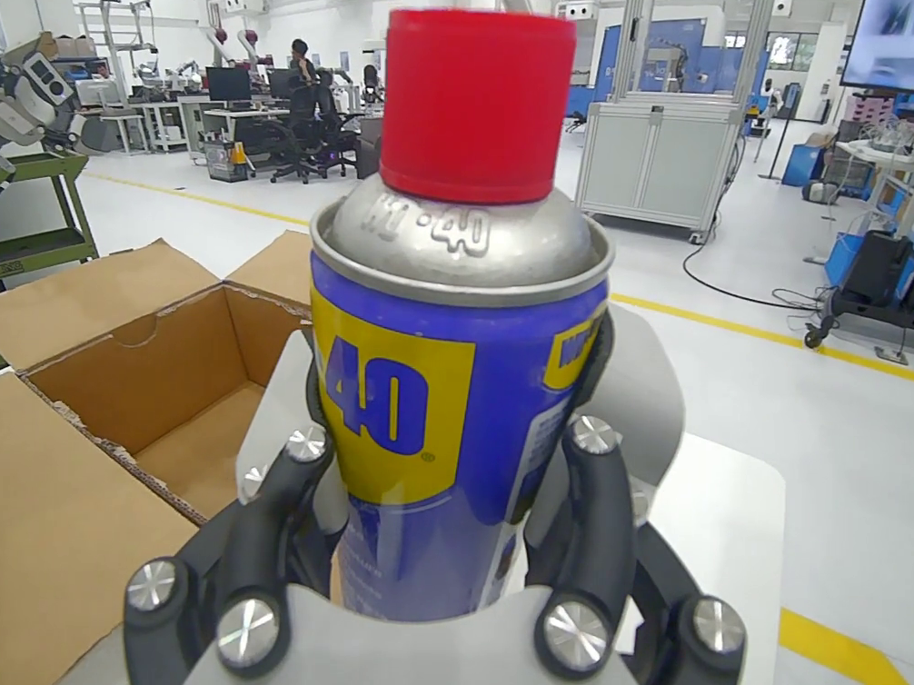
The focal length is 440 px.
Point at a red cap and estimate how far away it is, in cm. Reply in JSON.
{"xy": [476, 87], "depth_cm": 6.5}
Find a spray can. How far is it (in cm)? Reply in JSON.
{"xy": [460, 281], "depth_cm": 7.2}
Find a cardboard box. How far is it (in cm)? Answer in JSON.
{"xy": [24, 497], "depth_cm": 26.2}
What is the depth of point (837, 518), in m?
1.069
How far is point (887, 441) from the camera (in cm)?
130.0
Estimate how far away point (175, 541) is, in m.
0.243
